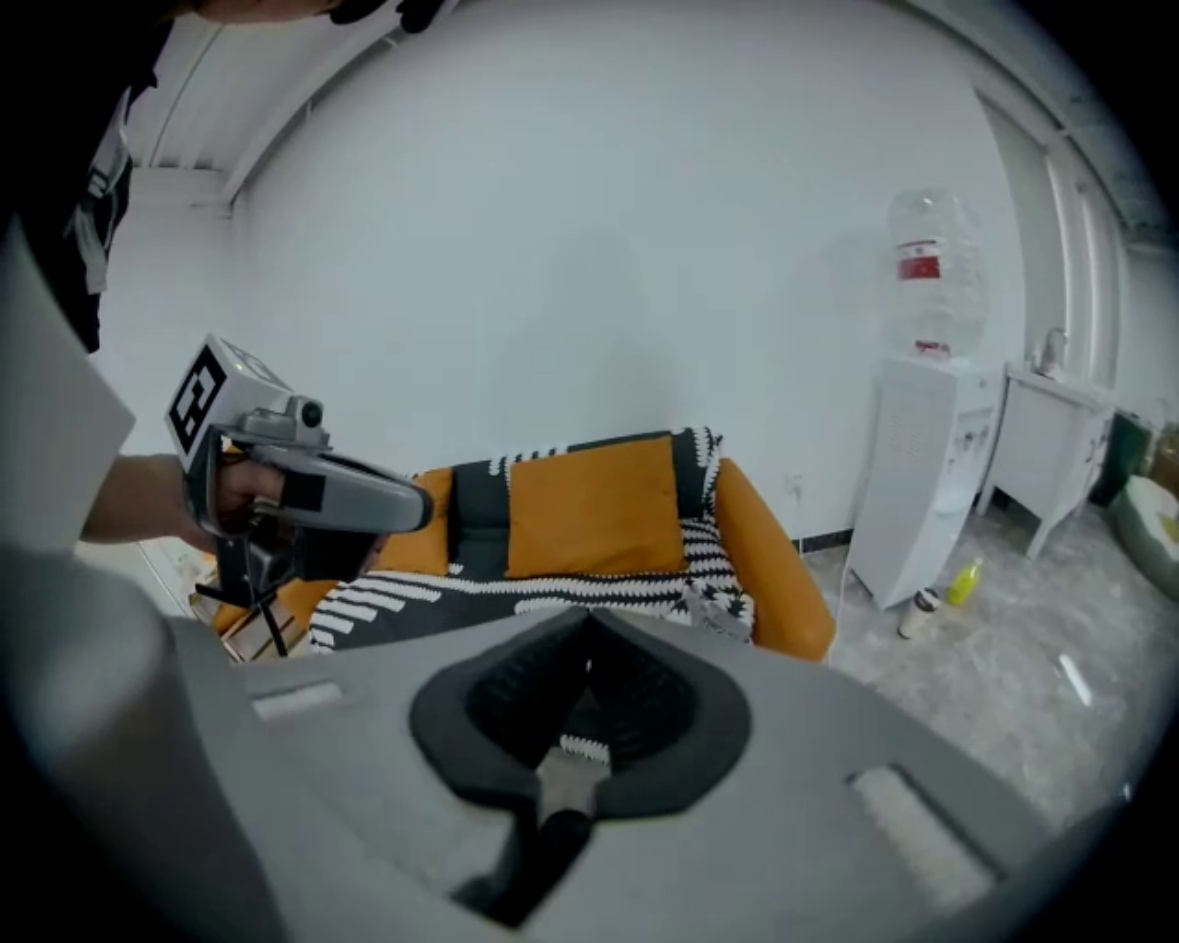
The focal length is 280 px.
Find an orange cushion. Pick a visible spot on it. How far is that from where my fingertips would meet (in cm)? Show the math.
Where the fingertips would meet: pixel (574, 598), depth ≈ 10.7 cm
Orange cushion: pixel (595, 509), depth ≈ 75.6 cm
Ahead = object depth - fingertip depth = 75.6 - 10.7 = 64.9 cm
Right of the fingertips ≈ 1.9 cm
Down from the fingertips ≈ 6.0 cm
Straight-line distance = √(ahead² + right² + down²) = √(64.9² + 1.9² + 6.0²) = 65.2 cm
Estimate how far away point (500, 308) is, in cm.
79.4
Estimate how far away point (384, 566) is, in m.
0.905
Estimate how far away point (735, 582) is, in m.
0.600
